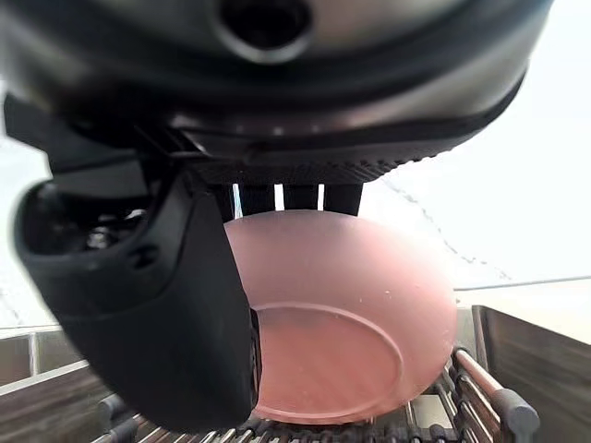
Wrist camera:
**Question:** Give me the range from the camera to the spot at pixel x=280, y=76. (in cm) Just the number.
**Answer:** 4.5

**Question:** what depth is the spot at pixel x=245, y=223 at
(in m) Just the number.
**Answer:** 0.106

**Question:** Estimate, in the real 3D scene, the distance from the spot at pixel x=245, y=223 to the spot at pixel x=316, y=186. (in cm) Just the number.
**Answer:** 3.0

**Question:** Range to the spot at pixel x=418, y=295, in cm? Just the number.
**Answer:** 10.8

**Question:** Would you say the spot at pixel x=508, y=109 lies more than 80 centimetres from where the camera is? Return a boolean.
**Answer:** False

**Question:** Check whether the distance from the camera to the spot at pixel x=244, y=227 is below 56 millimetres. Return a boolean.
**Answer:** False

